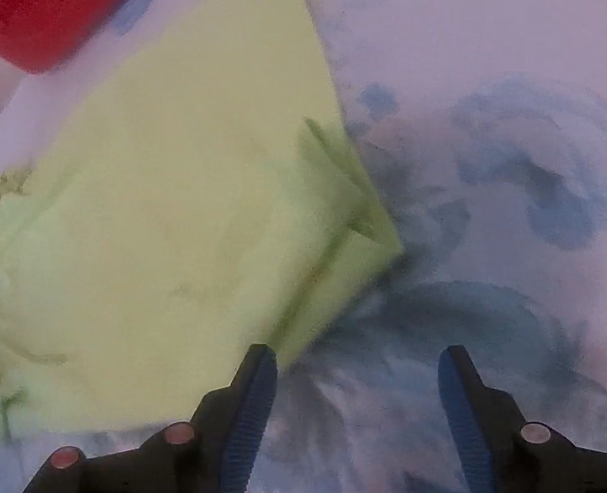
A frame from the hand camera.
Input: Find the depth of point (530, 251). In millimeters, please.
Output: Its depth is about 130 mm.
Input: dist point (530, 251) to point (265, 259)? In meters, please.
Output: Close to 0.113 m.
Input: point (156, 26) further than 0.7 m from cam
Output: nope
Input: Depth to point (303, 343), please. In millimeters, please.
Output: Close to 165 mm.
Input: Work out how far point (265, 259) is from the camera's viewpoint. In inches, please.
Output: Around 7.3 in.
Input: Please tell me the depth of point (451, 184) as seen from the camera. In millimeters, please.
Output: I'd say 152 mm.
